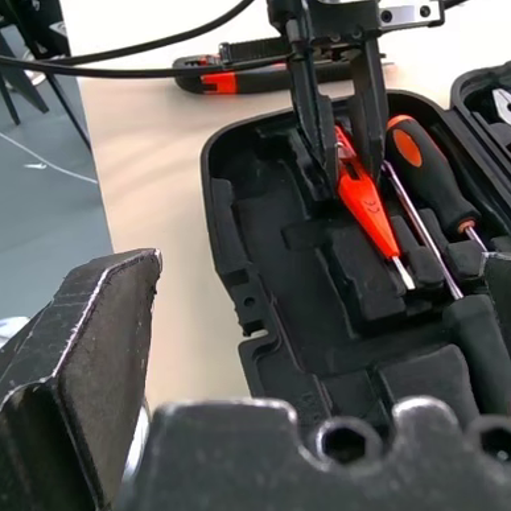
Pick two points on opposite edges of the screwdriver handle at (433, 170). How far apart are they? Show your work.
Physical size ≈ 2.4 cm
Endpoints: (410, 189), (447, 161)
Size in pixels = √((447 − 410)² + (189 − 161)²) = 46 px
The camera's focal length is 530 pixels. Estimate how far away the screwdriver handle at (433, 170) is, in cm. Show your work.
Distance = focal length × physical size / size in pixels = 530 × 2.4 / 46 = 27.7 cm
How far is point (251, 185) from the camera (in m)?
0.290
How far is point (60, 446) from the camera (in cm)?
6.2
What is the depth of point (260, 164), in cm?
29.9
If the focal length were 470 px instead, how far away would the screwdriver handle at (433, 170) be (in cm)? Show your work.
Distance = focal length × physical size / size in pixels = 470 × 2.4 / 46 = 24.5 cm
